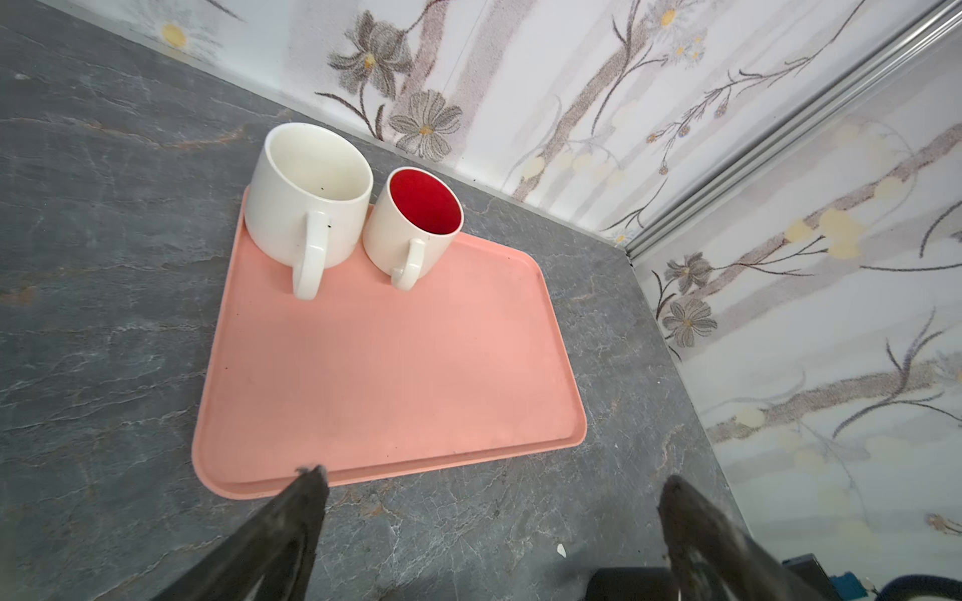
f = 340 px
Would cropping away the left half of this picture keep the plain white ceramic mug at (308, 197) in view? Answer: No.
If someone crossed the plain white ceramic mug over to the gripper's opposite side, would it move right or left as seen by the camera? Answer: Right.
